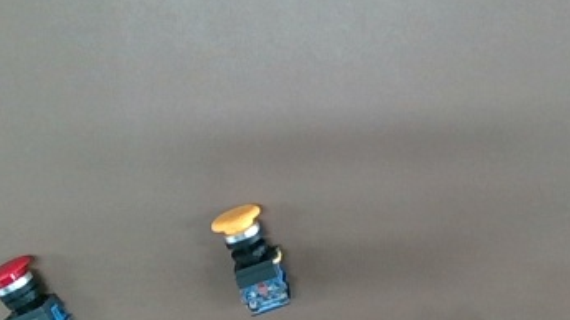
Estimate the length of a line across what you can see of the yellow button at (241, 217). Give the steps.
Real size ~ 3.9 cm
Endpoints: (213, 232), (260, 208)
Size in pixels = sqrt((260 - 213)**2 + (232 - 208)**2) = 53 px
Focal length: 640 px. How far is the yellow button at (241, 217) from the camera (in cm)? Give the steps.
Depth = focal length * real size / size in pixels = 640 * 3.9 / 53 = 47.1 cm
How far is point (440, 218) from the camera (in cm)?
50.6
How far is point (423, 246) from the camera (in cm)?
51.2
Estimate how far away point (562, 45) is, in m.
0.47
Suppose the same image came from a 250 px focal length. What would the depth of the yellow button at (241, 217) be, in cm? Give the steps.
Depth = focal length * real size / size in pixels = 250 * 3.9 / 53 = 18.4 cm
